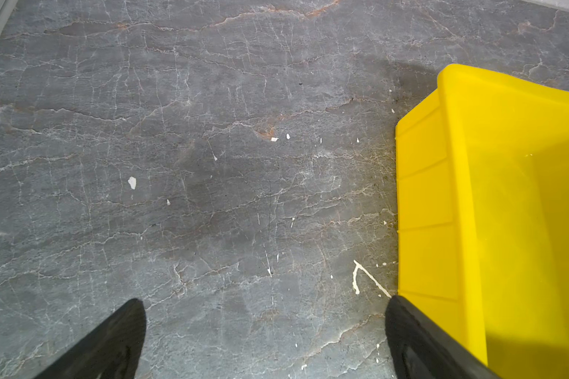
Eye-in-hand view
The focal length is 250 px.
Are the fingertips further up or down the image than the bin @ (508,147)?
In the image, the fingertips appear further down.

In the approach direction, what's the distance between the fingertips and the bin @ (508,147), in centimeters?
Something like 18.5 cm.

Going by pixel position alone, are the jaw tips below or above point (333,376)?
The jaw tips appear above point (333,376) in the photo.

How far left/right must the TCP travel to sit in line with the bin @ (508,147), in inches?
Estimate: 10.3 in right.

